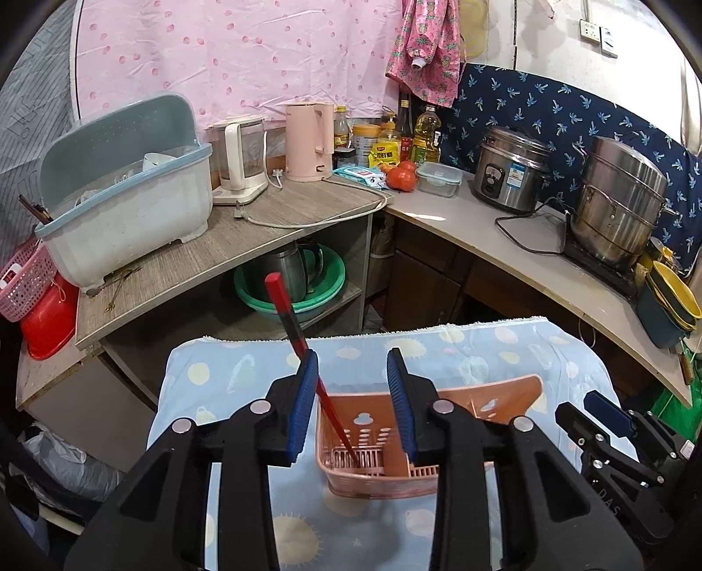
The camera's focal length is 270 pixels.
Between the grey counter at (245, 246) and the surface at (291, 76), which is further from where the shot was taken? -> The surface at (291, 76)
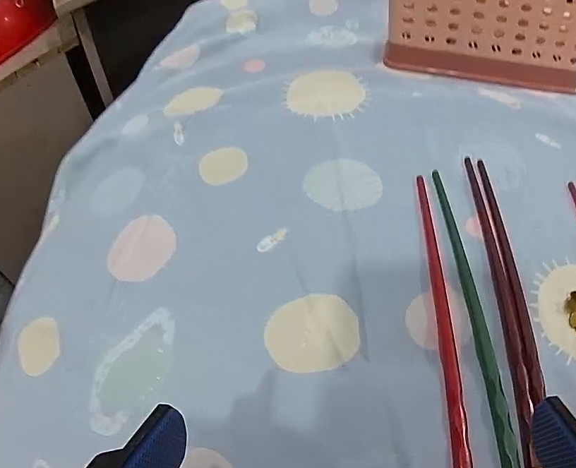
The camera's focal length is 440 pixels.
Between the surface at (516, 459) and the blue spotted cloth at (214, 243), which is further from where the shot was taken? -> The blue spotted cloth at (214, 243)
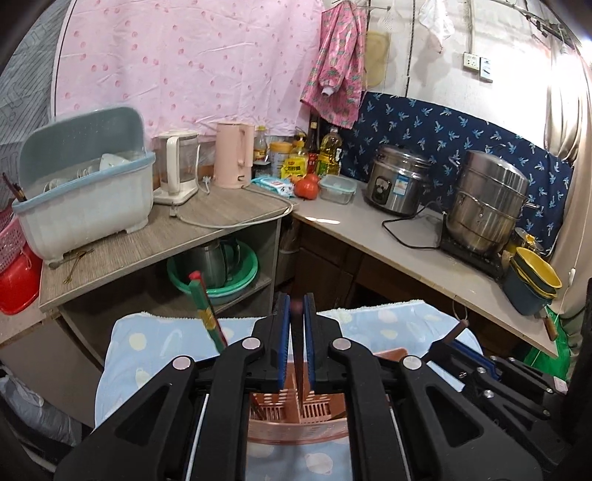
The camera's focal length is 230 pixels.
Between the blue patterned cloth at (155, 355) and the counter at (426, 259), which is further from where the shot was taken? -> The counter
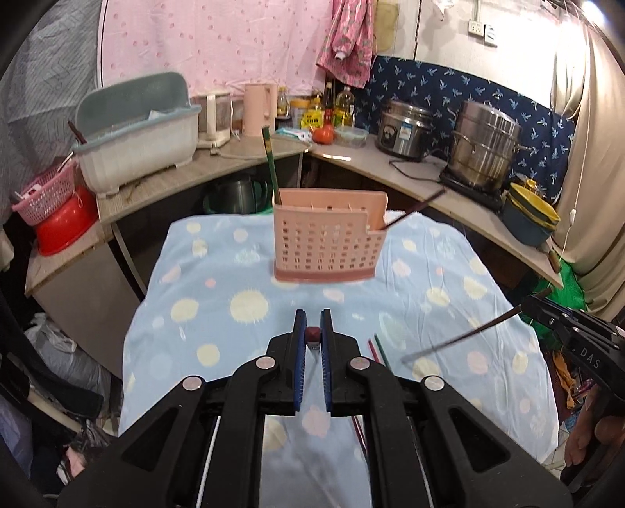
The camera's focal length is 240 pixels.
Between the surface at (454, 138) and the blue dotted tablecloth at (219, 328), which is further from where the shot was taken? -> The surface at (454, 138)
